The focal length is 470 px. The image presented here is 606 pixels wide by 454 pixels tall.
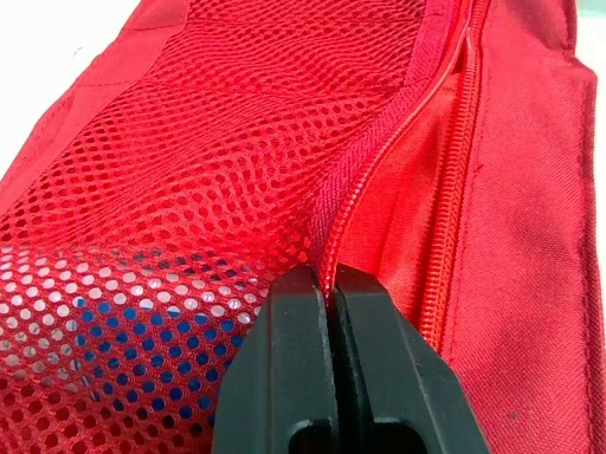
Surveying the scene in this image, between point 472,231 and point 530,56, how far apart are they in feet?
0.256

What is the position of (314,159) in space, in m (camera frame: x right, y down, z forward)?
(0.003, -0.018, 0.121)

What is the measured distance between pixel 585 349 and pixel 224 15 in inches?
6.21

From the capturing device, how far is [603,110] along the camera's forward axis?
5.84 inches

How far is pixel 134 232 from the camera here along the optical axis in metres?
0.108

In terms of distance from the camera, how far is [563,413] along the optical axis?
0.091 metres

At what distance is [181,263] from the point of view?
0.339 feet

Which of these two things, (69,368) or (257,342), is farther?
(69,368)

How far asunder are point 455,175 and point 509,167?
0.056 ft

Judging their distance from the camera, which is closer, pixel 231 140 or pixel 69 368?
pixel 69 368

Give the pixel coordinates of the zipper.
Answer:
(456, 161)

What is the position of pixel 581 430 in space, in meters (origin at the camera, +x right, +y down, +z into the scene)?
(0.052, 0.038, 0.089)

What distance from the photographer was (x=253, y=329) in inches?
2.71

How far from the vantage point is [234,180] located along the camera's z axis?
0.119 meters

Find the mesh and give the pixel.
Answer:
(75, 304)

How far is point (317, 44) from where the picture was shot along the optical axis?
15.4 cm

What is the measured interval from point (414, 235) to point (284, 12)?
0.103 meters

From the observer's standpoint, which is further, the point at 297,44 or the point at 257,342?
the point at 297,44

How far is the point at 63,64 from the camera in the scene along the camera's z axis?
198mm
